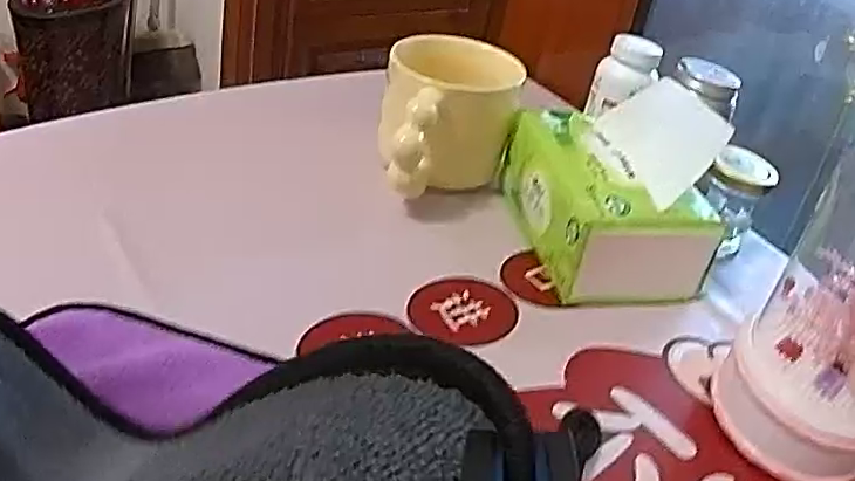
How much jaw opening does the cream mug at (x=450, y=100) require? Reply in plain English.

roughly 0.085 m

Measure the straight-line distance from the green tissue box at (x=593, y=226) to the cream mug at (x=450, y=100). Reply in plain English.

About 0.126 m, straight-line.

